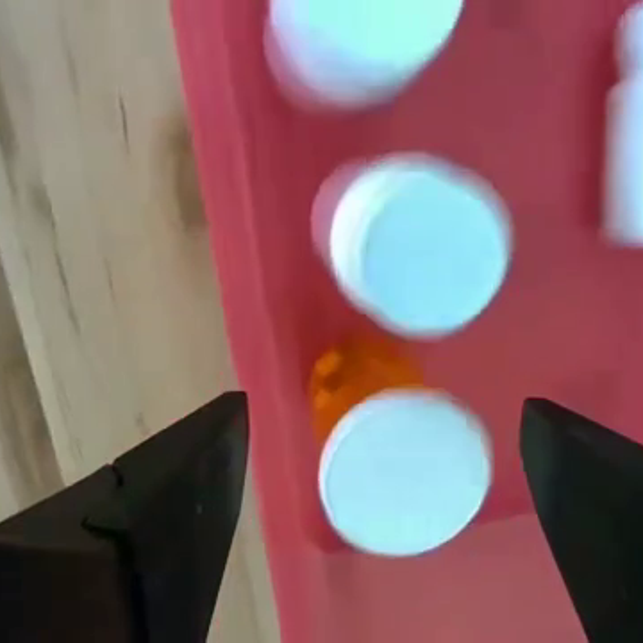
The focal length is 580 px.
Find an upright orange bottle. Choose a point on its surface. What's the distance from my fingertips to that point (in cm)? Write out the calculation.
Where the fingertips would meet: pixel (395, 427), depth ≈ 11.0 cm
Upright orange bottle: pixel (404, 468), depth ≈ 14.7 cm
Ahead = object depth - fingertip depth = 14.7 - 11.0 = 3.7 cm
Right of the fingertips ≈ 0.6 cm
Down from the fingertips ≈ 1.7 cm
Distance = sqrt(ahead^2 + right^2 + down^2) = sqrt(3.7^2 + 0.6^2 + 1.7^2) = 4.1 cm
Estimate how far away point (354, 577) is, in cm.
23.6
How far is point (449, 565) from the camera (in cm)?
24.1
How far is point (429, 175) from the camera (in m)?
0.127
